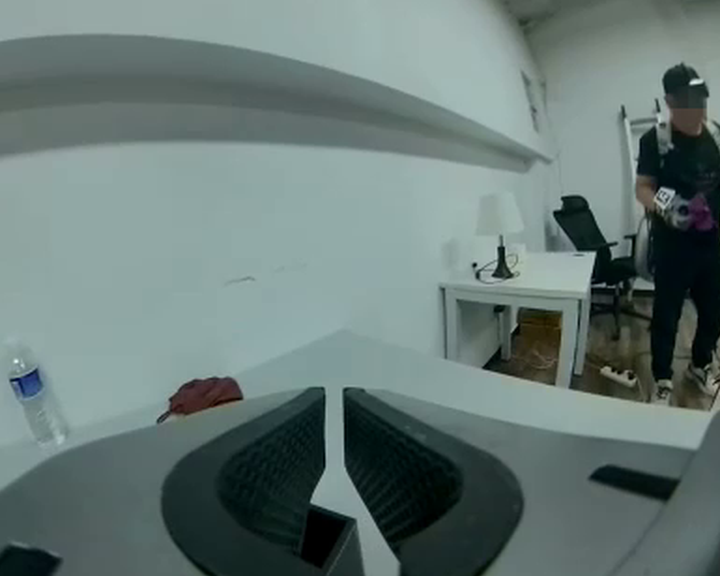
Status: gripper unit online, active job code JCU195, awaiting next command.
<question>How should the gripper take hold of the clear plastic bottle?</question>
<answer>Gently, around its middle, without squeezing.</answer>
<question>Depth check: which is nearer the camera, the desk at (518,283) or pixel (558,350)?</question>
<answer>The desk at (518,283).</answer>
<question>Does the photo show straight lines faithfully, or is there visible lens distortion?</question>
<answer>There is visible wide-angle distortion, with straight edges appearing curved.</answer>
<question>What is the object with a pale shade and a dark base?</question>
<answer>It is a table lamp.</answer>
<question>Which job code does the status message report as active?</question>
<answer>The active job code is JCU195.</answer>
